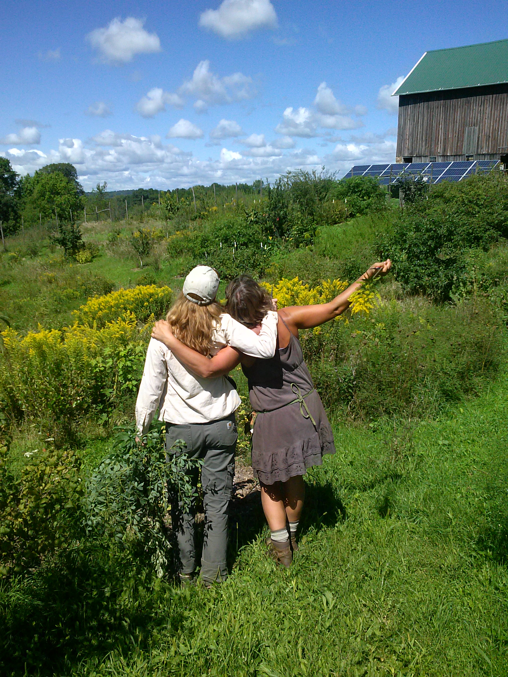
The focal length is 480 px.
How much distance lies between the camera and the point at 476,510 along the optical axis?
330 cm

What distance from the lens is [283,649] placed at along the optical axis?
2328 mm

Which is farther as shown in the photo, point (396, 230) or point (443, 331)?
point (396, 230)

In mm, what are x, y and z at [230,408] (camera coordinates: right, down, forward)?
(-128, 388, 2674)

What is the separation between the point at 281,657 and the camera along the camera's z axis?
2293 millimetres

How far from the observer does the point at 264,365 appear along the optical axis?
2.81 meters

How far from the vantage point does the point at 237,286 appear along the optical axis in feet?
9.02

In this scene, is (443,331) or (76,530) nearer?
(76,530)

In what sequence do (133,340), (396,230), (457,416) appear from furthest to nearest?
1. (396,230)
2. (133,340)
3. (457,416)

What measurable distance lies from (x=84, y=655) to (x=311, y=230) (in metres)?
14.2

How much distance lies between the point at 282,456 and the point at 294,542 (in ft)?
2.24

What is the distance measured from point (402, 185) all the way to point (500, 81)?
509 inches

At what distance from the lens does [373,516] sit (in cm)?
345

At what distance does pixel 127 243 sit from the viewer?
2172 centimetres

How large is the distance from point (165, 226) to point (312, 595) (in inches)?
850

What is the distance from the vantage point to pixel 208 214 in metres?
21.9

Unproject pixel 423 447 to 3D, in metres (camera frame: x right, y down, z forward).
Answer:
(1.53, 0.98, 4.35)

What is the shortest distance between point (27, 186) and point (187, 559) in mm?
80710

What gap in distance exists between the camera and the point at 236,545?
10.3 feet

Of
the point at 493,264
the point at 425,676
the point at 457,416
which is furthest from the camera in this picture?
the point at 493,264

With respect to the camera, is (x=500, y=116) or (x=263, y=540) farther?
(x=500, y=116)

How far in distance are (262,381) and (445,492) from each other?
1.80 meters

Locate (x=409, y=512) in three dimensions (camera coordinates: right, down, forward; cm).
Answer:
(111, 124, 343)
